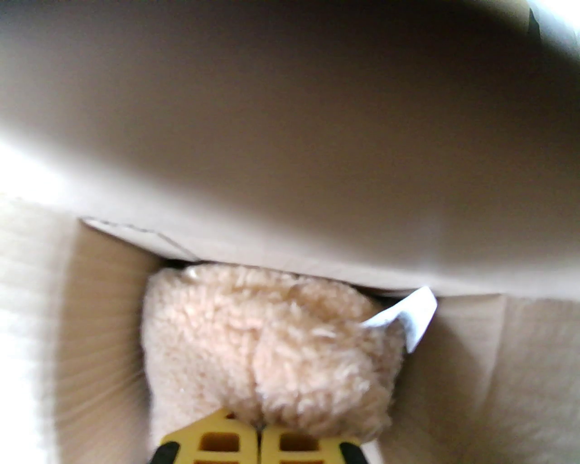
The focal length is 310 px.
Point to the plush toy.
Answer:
[272, 353]

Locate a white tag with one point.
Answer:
(408,317)

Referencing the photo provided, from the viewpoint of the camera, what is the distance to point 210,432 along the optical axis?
6.6cm

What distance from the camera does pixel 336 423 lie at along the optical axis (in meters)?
0.067

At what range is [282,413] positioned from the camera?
7.0 cm

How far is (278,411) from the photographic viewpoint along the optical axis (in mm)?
70

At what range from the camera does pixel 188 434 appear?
6.4 cm

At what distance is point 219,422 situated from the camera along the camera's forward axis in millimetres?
70
